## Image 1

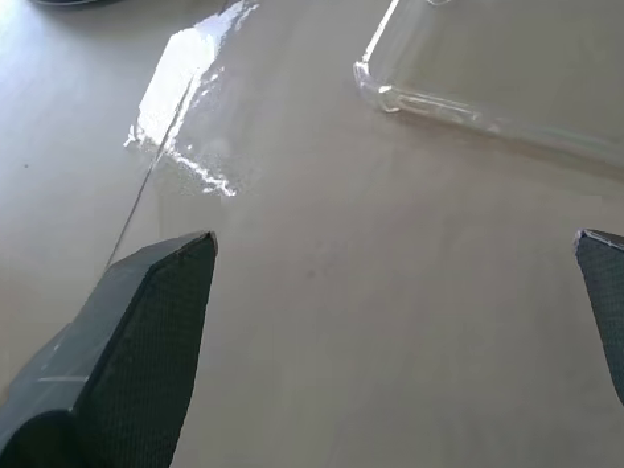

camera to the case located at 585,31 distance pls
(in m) 0.133 meters.
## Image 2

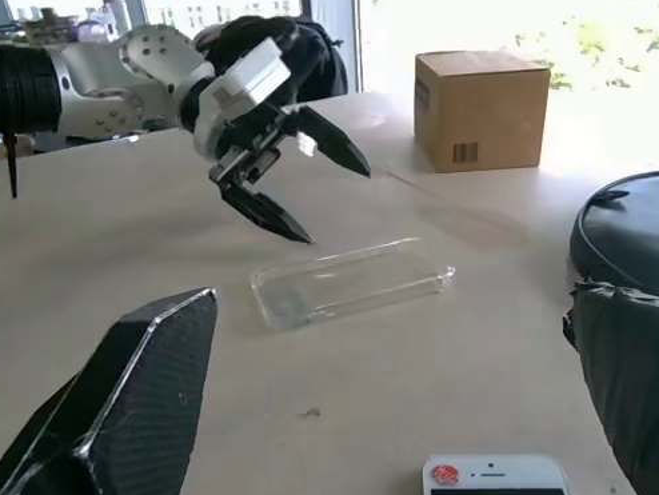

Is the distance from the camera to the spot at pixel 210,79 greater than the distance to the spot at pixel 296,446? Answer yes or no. Yes.
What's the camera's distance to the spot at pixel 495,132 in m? 0.488 meters.
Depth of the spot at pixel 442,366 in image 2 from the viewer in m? 0.277 meters.
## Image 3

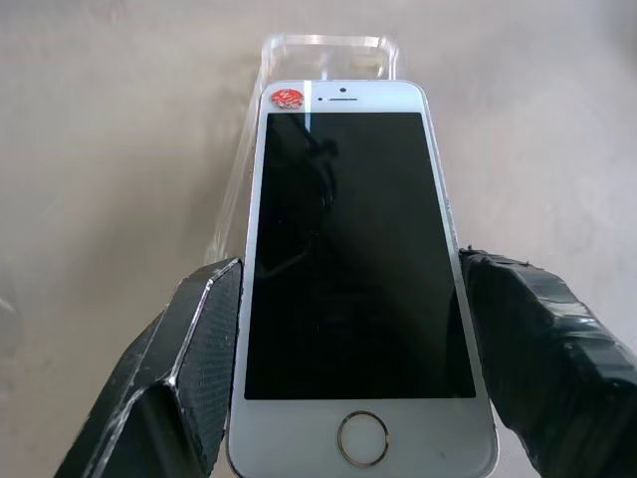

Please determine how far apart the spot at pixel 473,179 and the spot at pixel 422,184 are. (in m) 0.061 meters.
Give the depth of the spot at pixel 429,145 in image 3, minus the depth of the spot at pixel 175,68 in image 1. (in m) -0.089 meters.
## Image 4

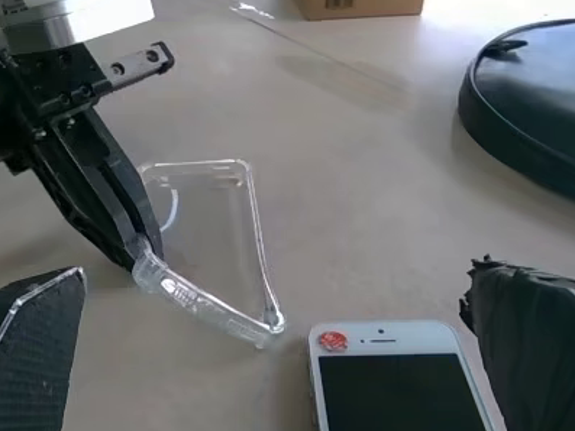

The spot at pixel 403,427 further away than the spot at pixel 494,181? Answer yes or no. No.
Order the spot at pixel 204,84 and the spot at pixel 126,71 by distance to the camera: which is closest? The spot at pixel 126,71.
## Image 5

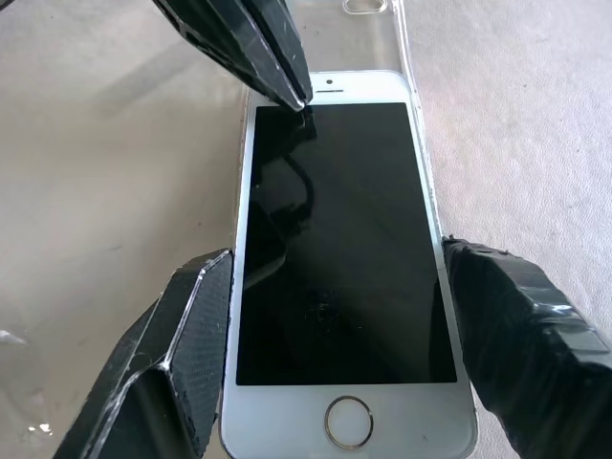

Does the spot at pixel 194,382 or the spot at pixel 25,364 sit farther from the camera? The spot at pixel 25,364.
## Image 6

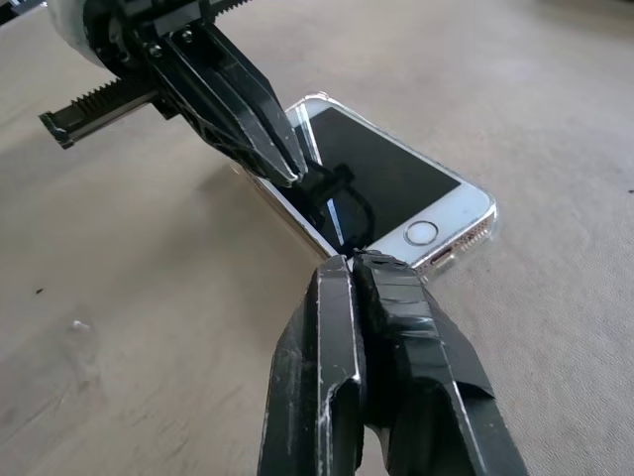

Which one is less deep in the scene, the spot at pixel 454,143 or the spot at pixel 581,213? The spot at pixel 581,213.
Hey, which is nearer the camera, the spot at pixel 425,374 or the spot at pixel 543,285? The spot at pixel 425,374.
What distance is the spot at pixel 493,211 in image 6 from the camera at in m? 0.142 meters.
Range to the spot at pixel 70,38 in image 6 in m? 0.155 meters.
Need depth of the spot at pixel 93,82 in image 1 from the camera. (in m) 0.238 meters.
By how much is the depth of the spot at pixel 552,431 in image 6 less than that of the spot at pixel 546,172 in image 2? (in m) 0.393 meters.
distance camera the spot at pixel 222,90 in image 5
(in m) 0.149 meters.
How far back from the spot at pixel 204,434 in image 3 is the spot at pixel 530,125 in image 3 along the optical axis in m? 0.111 meters.
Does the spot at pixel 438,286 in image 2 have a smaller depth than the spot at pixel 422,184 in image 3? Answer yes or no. No.
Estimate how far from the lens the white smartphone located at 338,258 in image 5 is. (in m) 0.099 meters.
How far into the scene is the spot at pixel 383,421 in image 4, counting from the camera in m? 0.193 meters.
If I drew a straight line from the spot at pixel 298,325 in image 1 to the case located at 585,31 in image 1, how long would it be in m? 0.111 meters.
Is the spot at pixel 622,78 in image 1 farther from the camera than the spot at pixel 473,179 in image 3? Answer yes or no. No.
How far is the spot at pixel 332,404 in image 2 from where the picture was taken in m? 0.260 meters.
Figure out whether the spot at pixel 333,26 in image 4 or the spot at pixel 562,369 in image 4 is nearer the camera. The spot at pixel 562,369 in image 4.
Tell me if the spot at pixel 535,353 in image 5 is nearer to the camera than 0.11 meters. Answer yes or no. Yes.
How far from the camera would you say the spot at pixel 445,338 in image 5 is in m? 0.088 meters.
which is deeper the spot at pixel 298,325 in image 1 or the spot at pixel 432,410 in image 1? The spot at pixel 298,325 in image 1.
